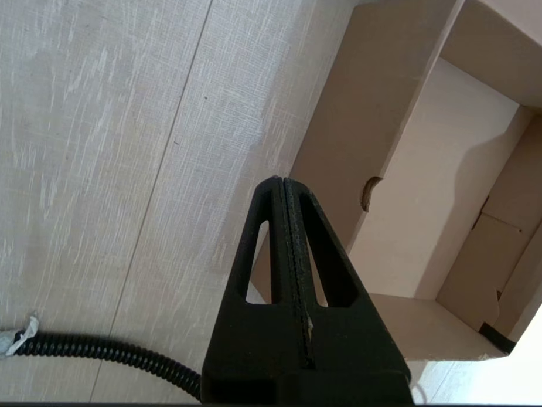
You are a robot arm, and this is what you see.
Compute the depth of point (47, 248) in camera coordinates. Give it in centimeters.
About 33.9 cm.
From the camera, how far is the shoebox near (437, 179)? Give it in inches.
About 19.4 in.
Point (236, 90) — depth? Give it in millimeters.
About 352 mm.
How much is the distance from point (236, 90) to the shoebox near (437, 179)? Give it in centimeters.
About 29.1 cm.
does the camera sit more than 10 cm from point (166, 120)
Yes.
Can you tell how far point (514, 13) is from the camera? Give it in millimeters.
About 290 mm.
